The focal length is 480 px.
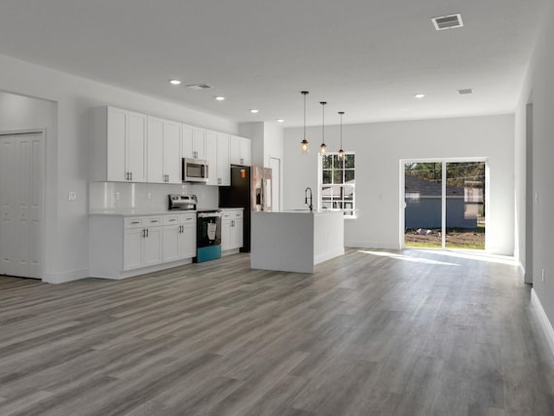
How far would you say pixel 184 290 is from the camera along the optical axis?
572 centimetres

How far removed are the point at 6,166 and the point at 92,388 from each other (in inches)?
202

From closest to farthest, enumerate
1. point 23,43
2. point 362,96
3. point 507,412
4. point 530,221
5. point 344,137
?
1. point 507,412
2. point 23,43
3. point 530,221
4. point 362,96
5. point 344,137

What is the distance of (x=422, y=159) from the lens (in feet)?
33.2

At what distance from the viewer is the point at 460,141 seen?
9.75 metres

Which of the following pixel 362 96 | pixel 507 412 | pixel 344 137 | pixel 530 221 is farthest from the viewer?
pixel 344 137

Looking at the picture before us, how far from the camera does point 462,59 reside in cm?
566

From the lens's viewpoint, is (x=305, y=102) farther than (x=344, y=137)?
No

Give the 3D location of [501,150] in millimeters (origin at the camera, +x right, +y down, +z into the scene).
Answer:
(4436, -1134, 9407)

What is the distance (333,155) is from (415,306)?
258 inches

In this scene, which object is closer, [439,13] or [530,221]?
[439,13]

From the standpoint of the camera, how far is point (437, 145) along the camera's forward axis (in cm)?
995

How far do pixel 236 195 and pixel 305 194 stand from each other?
204 cm

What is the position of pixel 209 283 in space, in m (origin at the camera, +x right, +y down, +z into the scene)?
(-0.88, 0.98, 6.24)

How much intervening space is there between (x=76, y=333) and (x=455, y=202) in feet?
26.9

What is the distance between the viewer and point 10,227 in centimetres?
676

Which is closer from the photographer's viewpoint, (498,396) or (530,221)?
(498,396)

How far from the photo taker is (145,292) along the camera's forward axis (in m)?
5.62

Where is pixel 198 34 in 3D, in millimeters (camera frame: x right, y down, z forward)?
(-784, -1724, 4758)

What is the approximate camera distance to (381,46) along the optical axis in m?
5.13

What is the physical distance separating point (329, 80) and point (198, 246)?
3.48m

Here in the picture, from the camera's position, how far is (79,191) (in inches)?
258

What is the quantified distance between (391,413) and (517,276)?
16.7 feet
